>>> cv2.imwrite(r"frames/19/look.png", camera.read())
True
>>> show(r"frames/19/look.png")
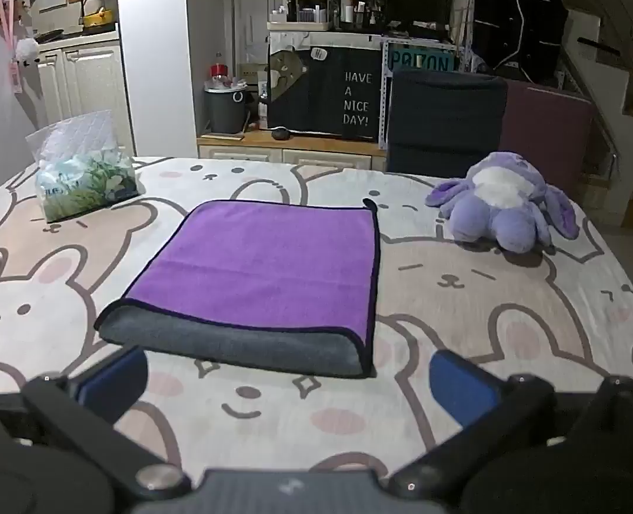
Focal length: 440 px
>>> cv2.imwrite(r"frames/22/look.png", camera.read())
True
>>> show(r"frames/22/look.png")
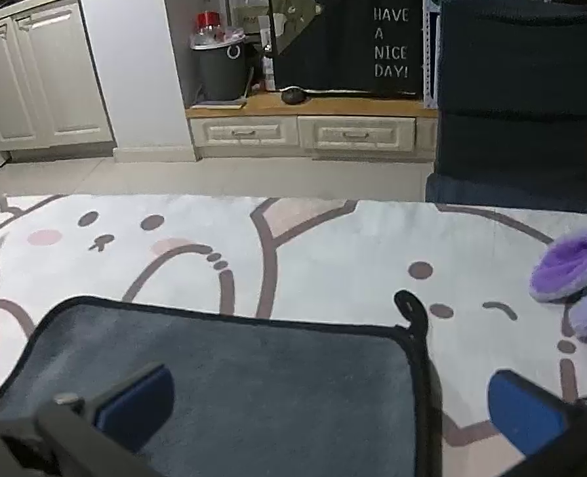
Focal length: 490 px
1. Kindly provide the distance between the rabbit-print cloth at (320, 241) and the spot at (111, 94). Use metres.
2.058
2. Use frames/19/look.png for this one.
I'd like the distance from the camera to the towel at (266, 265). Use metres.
0.567
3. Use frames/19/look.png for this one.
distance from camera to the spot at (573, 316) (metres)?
0.495
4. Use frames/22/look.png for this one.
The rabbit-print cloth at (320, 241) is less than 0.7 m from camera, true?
yes
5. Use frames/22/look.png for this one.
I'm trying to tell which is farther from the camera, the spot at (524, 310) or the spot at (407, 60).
spot at (407, 60)
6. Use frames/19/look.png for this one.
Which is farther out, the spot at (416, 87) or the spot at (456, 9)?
spot at (456, 9)
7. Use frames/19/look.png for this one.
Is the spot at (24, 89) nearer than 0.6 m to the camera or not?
no
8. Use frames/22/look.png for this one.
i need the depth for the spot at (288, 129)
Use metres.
2.054
